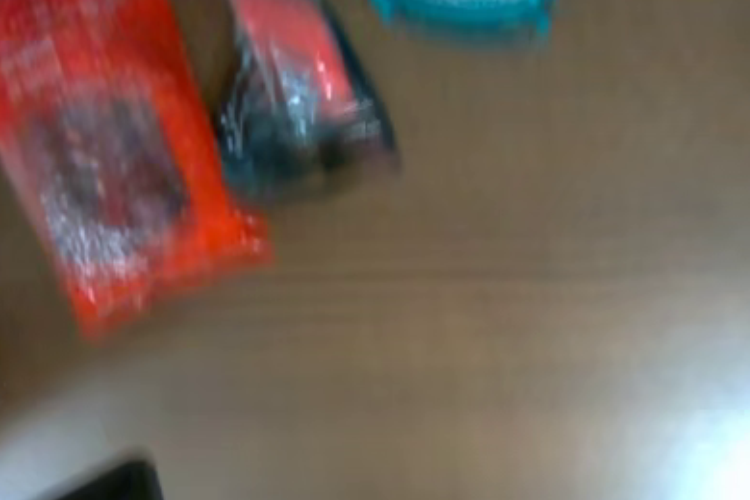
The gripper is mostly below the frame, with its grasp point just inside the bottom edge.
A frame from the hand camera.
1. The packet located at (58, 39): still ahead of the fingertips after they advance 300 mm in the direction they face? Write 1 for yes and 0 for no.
0
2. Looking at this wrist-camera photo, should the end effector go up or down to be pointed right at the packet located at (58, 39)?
To be aimed dead at the packet located at (58, 39), I should move in my camera view up.
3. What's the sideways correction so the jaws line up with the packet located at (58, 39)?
The left-right offset of the packet located at (58, 39) with respect to the end effector is 171 mm left.
